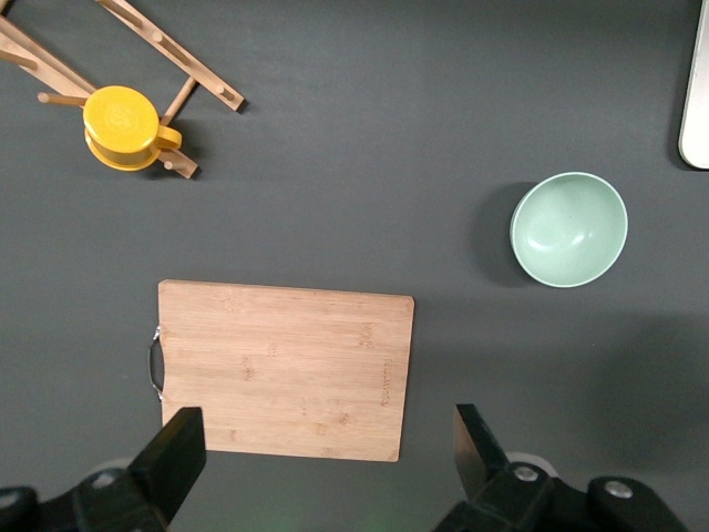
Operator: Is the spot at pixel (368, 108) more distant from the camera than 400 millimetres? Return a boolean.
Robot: true
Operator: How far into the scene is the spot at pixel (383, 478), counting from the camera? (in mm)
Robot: 623 millimetres
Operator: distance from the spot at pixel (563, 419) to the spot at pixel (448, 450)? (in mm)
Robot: 169 millimetres
